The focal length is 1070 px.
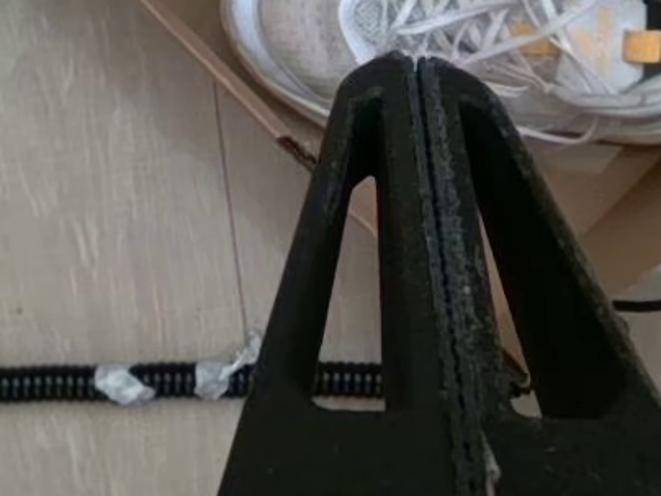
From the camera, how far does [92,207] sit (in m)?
0.626

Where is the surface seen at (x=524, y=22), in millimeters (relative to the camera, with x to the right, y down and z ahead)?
(100, -119, 551)

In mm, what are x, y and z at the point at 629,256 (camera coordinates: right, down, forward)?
(160, 3, 580)

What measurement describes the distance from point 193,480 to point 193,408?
0.042m

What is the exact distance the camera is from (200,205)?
629 millimetres

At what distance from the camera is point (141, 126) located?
2.042 ft

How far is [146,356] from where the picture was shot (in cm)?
63.6

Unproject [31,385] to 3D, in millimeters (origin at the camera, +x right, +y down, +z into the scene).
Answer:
(-174, 78, 626)

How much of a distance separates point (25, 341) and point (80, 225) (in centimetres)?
7.5

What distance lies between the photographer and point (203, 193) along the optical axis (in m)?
0.629

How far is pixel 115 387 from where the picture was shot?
63.0 cm

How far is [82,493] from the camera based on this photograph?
2.108 feet

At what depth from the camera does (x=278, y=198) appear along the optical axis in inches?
24.81

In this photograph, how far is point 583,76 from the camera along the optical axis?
0.543 metres
